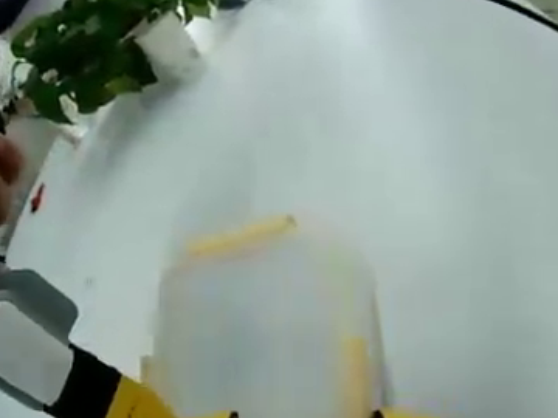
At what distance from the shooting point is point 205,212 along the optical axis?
0.969 feet

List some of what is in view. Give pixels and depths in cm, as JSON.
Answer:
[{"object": "potted plant", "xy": [113, 30], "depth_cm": 38.3}]

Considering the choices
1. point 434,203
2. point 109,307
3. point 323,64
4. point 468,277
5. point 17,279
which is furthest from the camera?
point 323,64

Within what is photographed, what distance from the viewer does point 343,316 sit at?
0.186m

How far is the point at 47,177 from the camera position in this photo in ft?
2.406

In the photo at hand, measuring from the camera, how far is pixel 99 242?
376mm

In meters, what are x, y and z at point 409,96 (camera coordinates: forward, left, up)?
(0.254, -0.108, 0.099)

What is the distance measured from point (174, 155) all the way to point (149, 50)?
205 millimetres

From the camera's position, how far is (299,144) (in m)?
0.282

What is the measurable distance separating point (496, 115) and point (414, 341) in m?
0.180

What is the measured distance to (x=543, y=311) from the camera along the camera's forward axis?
0.130 metres

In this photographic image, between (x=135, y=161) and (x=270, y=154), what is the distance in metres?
0.238

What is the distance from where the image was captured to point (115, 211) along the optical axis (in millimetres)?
391

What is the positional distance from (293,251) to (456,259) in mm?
109

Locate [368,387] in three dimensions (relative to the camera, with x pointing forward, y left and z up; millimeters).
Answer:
(157, -49, -97)

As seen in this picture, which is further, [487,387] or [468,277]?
[468,277]

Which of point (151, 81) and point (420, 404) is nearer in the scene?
point (420, 404)

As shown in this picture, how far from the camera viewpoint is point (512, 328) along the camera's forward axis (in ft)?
0.442
